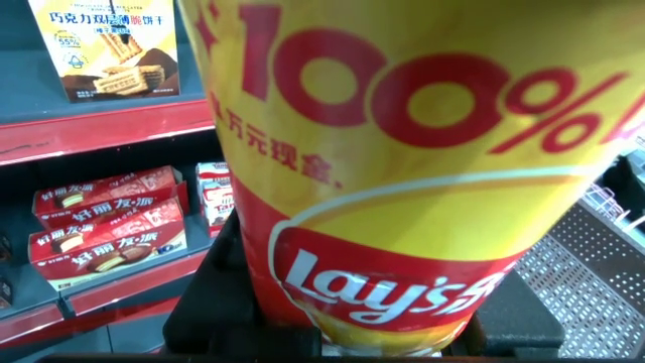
Comparing the spot at (94, 250) with the spot at (183, 243), the object at greater depth is the spot at (183, 243).
The vector from the spot at (39, 230) to the spot at (45, 246) has a length of 13.0 cm.
The spot at (45, 246) has a depth from the camera of 52.9 cm.
